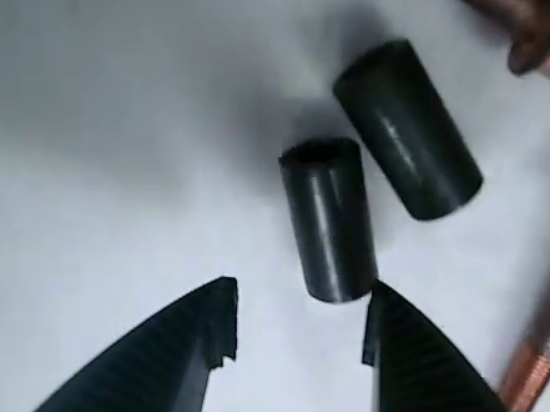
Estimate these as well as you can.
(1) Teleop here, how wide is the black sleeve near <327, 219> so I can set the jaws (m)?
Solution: 0.018 metres.
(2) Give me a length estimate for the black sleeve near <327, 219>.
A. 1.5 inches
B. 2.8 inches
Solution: A
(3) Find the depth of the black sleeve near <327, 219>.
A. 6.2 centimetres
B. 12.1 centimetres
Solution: B
